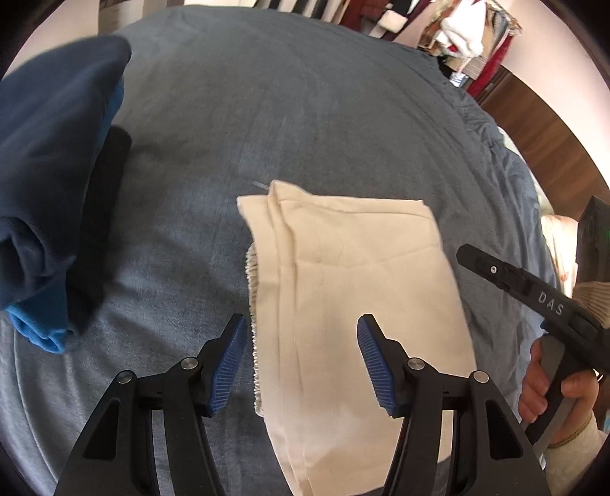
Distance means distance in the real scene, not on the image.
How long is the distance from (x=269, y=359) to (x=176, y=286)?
77 mm

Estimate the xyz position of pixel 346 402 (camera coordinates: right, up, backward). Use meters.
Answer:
(0.030, -0.092, -0.130)

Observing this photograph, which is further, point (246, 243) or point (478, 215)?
point (478, 215)

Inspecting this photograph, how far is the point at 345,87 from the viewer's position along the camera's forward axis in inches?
13.07

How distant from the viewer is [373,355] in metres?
0.088

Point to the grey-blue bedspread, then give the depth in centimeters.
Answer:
[266,95], 25.2 centimeters

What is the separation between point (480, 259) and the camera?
133 millimetres

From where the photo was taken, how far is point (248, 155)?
201 millimetres

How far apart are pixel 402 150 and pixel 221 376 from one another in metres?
0.346

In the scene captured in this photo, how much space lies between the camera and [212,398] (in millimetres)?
61

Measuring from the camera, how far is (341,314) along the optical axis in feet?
0.498

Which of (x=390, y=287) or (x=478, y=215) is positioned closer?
(x=390, y=287)

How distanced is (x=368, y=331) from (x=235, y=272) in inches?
3.87

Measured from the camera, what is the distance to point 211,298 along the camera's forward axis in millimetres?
146

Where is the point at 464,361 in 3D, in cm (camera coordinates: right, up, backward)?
(14.6, -9.0, -15.8)

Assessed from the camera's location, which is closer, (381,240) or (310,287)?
(310,287)

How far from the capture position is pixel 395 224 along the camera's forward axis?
19.1 centimetres

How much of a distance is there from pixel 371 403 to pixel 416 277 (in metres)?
0.106
